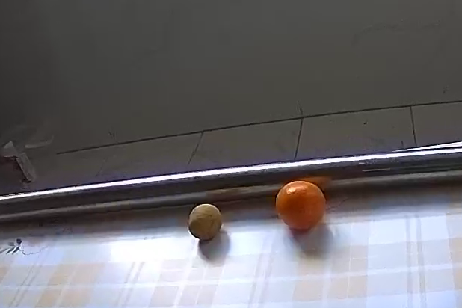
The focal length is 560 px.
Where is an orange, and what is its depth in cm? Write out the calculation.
Location: (300, 205)
Edge pixels: (283, 186), (318, 222)
Span in the image = sqrt((318 - 283)^2 + (222 - 186)^2) = 50 px
Physical span ≈ 3.7 cm
Depth = focal length * physical span / span in the image = 560 * 3.7 / 50 = 41.4 cm
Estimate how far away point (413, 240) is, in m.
0.384
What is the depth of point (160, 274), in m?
0.414
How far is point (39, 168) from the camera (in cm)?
165.6
